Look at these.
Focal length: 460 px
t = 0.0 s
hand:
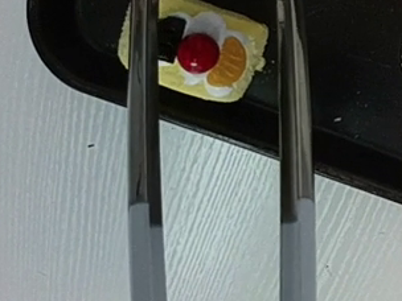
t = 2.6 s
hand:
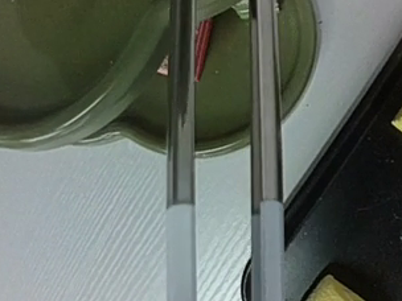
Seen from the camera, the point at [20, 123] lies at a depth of 18.2 centimeters.
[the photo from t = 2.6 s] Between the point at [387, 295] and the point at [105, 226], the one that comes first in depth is the point at [387, 295].
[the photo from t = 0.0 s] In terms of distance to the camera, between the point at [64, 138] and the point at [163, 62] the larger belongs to the point at [64, 138].
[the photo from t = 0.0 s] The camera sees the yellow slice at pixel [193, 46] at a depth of 15.1 centimeters.
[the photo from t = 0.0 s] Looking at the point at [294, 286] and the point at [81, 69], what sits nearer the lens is the point at [294, 286].
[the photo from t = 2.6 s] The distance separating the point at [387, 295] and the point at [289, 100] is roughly 15.2 centimeters.
